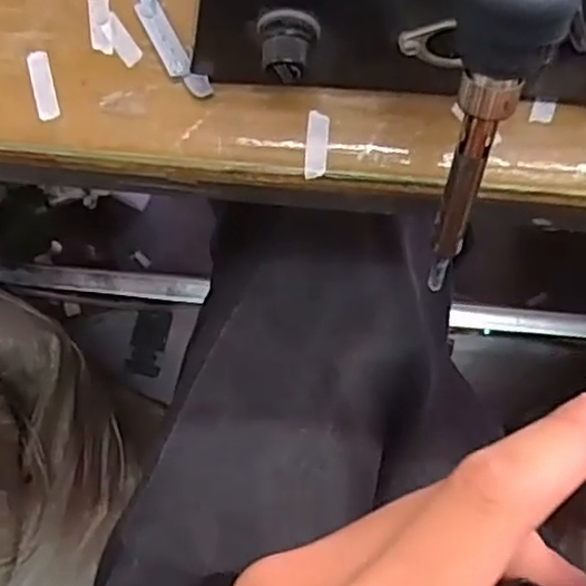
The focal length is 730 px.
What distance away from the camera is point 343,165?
0.691ft

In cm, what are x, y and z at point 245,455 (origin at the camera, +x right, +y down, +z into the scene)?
(-2.5, 8.6, 38.9)

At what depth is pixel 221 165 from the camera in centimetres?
21.3

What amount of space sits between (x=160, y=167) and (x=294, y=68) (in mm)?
56

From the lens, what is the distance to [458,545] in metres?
0.13

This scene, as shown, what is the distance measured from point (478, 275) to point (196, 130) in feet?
2.74

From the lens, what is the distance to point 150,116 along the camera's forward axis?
0.693 feet

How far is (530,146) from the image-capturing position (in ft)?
0.69

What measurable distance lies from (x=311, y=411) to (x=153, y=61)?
0.756ft

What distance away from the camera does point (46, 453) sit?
0.69 metres

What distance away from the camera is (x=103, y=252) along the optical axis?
3.176ft

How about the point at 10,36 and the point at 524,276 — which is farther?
the point at 524,276

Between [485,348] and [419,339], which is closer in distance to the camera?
[419,339]

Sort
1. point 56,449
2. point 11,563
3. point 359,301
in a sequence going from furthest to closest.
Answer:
1. point 56,449
2. point 11,563
3. point 359,301

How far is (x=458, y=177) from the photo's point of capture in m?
0.18

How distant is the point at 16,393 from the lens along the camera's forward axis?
70.8 cm

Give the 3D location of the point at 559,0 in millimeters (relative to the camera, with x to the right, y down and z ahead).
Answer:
(50, -55, 138)

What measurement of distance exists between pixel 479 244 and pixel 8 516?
0.67 meters

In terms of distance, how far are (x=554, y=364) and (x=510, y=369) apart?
0.06 metres

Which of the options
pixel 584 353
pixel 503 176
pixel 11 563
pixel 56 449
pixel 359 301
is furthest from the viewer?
pixel 584 353

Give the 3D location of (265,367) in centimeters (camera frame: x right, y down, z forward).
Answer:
(-1.5, 4.1, 40.2)

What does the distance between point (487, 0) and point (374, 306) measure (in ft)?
0.92

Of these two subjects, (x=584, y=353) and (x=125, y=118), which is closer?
(x=125, y=118)
